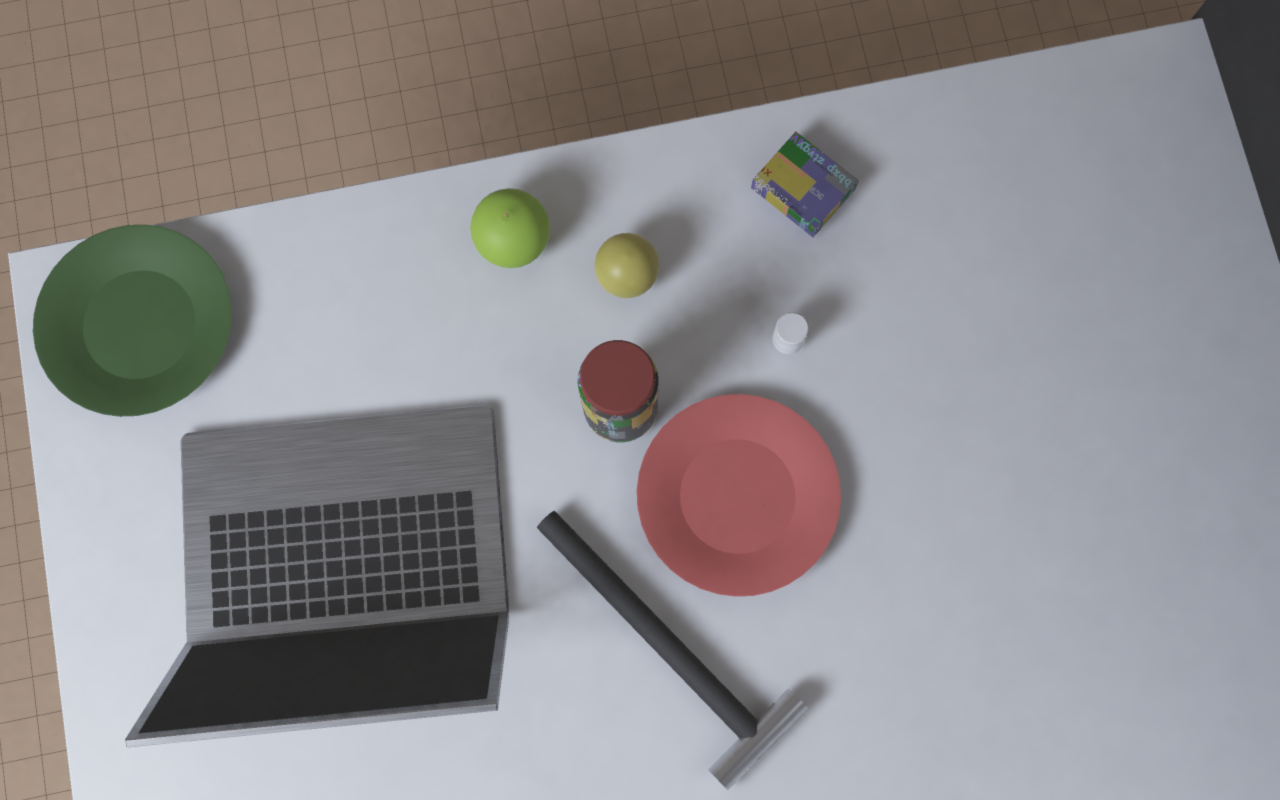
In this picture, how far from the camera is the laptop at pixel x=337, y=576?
4.7 feet.
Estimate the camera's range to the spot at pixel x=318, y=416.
4.8 feet.
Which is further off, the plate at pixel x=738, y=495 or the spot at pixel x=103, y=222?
The spot at pixel x=103, y=222.
